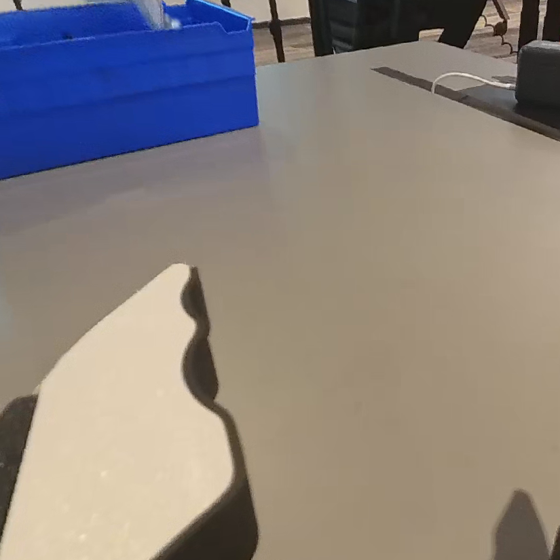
Please report the distance between the lens and the spot at pixel (x=558, y=517). Answer in centimeters. Leave out the unit. -> 18.4
Which is farther out, the spot at pixel (x=300, y=314) or the spot at pixel (x=104, y=531)? -> spot at pixel (x=300, y=314)
Is the spot at pixel (x=542, y=459) nearer the camera than the spot at pixel (x=87, y=316), or is it the reverse? -> spot at pixel (x=542, y=459)
The spot at pixel (x=527, y=295) or the spot at pixel (x=214, y=211): which one is nearer the camera? -> spot at pixel (x=527, y=295)
